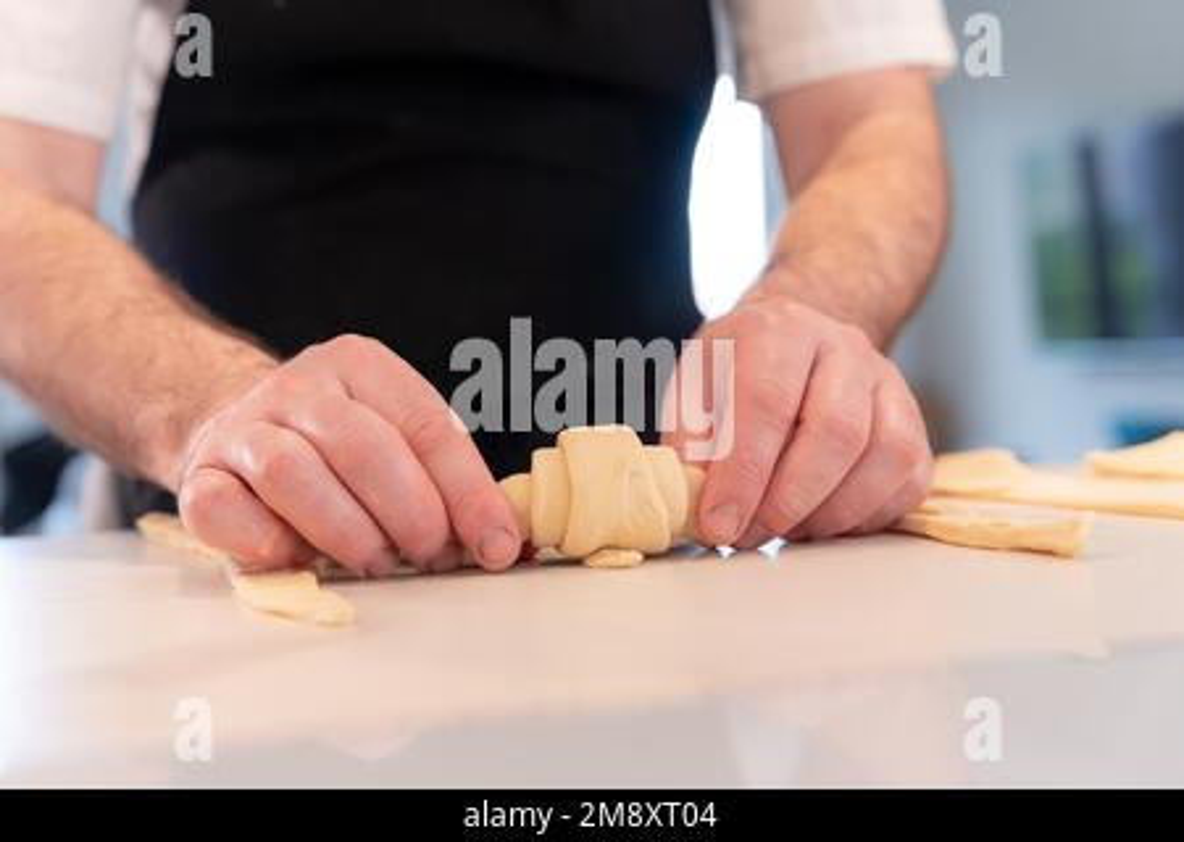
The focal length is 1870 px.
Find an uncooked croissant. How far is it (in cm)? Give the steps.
Location: (606, 495)
Opposite edges: (506, 493), (698, 498)
Size in pixels = sqrt((698 - 506)^2 + (498 - 493)^2) = 192 px
Actual size: about 8.3 cm
Distance from the camera = focal length * actual size / size in pixels = 1870 * 8.3 / 192 = 80.8 cm
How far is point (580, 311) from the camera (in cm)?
118.7
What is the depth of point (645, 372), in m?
1.165
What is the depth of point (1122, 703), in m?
0.614
